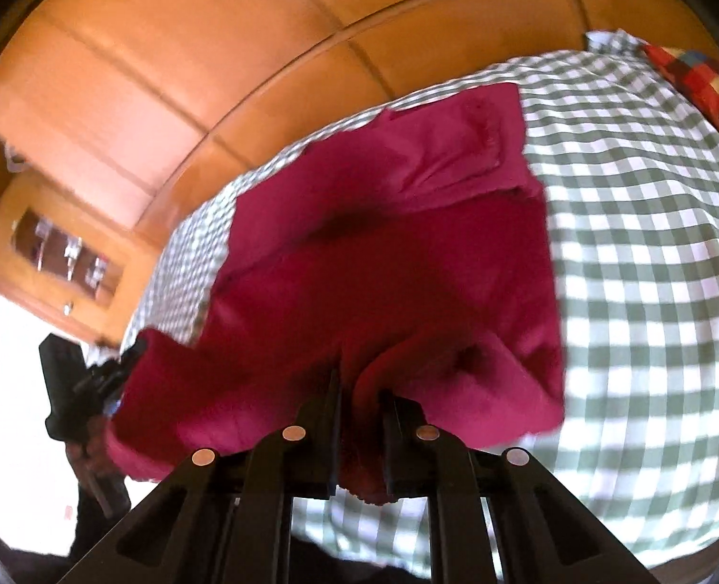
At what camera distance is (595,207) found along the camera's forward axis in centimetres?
15.7

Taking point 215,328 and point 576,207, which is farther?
point 215,328

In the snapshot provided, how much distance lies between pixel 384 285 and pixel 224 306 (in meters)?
0.22

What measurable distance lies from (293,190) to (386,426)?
0.943 ft

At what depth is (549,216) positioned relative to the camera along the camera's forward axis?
17.9cm

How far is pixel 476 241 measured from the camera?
19.5 centimetres

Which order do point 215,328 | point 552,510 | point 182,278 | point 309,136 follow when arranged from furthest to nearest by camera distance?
point 182,278 > point 309,136 > point 215,328 > point 552,510

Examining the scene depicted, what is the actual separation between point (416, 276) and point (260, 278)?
0.614 feet

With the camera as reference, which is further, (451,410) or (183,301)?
(183,301)

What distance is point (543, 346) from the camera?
0.14m

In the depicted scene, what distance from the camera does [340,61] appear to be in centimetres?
39.5

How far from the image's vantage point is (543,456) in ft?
0.38

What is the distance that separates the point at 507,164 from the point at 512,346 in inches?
5.56

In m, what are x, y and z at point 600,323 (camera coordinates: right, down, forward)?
(0.142, 0.016, 0.128)

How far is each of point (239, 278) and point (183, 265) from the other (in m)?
0.38

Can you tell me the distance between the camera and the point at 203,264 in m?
0.52

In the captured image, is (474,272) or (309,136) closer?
(474,272)

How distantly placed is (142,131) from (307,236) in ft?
2.26

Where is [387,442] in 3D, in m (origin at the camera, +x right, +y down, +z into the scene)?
(0.008, 0.042, 0.074)

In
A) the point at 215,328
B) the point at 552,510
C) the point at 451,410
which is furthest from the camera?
the point at 215,328

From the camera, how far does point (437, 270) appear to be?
0.656 ft

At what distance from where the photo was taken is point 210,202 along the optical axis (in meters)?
0.68

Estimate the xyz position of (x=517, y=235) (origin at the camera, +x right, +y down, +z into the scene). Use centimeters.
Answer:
(10.9, -4.0, 17.9)
